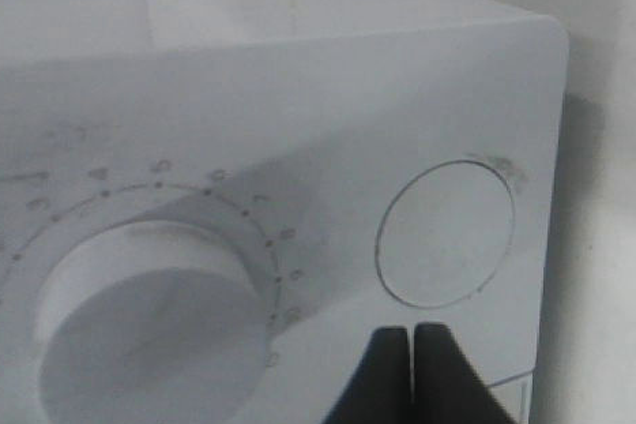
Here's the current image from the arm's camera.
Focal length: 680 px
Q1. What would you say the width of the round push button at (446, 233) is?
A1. about 1.4 inches

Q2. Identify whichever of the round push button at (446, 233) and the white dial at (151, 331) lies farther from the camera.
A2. the round push button

